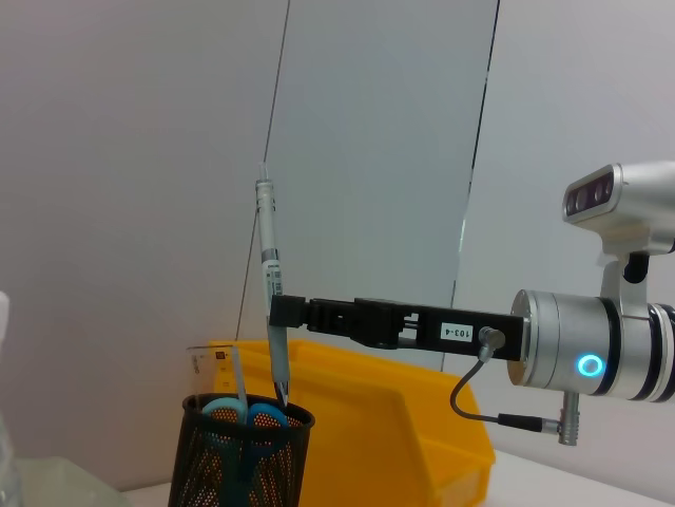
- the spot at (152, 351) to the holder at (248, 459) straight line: 0.189 m
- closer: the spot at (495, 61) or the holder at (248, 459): the holder at (248, 459)
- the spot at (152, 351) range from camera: 0.521 m
